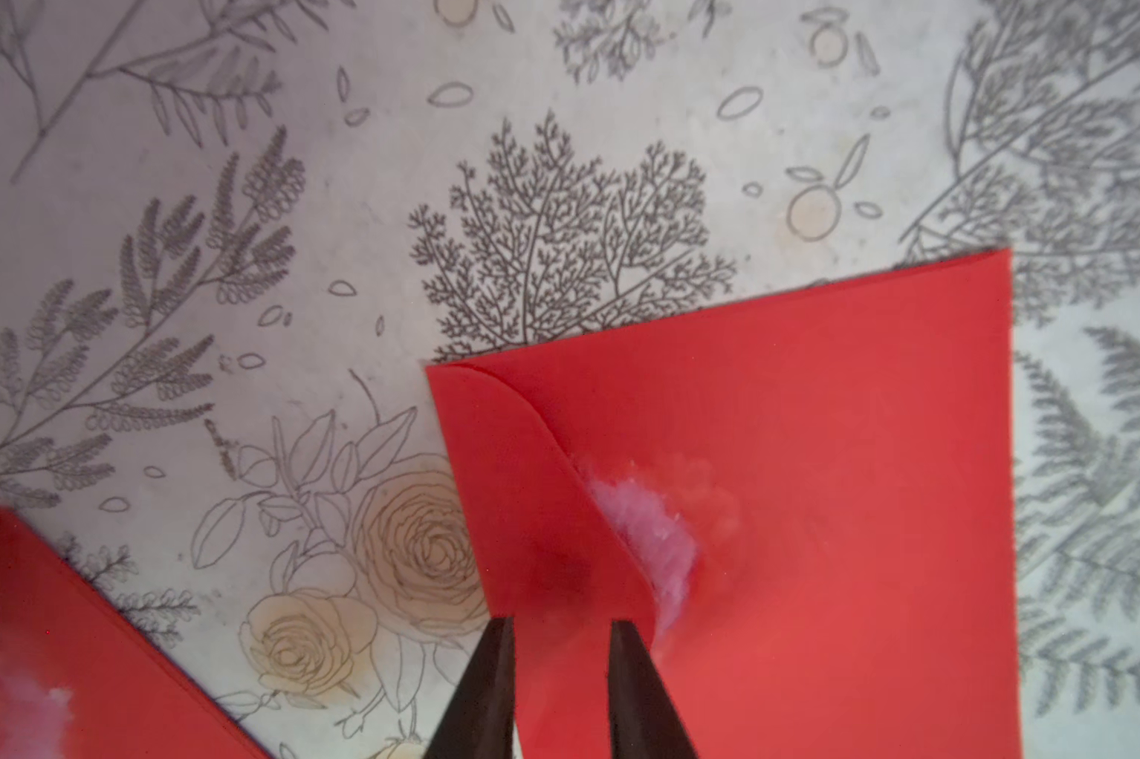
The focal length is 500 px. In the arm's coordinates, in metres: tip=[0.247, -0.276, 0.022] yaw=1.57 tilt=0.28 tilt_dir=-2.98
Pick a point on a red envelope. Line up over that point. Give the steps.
Red envelope: pixel (806, 419)
Going straight down, the gripper lands at: (576, 595)
Offset right in the image ≈ 0.045 m
Offset up in the image ≈ 0.037 m
Image right, in the arm's axes = (cos(yaw), sin(yaw)) = (cos(1.57), sin(1.57)) = (0.001, 1.000)
Image up, in the arm's axes = (-sin(yaw), cos(yaw)) = (-1.000, 0.001)
Move = offset right × image right + offset up × image up = 0.045 × (0.001, 1.000) + 0.037 × (-1.000, 0.001) = (-0.037, 0.045) m
Target = tip + move = (0.247, -0.276) + (-0.037, 0.045) = (0.210, -0.231) m
Distance to move = √((-0.037)² + 0.045²) = 0.058 m
Lined up before the move (within 0.02 m)? 0.058 ≥ 0.02, so no
